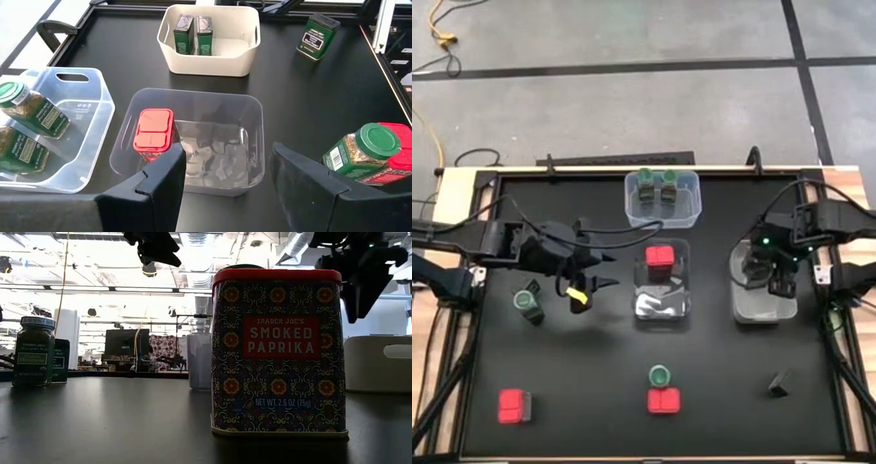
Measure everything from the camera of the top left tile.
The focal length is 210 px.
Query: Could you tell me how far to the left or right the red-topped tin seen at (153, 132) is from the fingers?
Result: Left: 8.3 cm
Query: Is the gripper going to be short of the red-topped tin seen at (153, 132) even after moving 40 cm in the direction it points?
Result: No
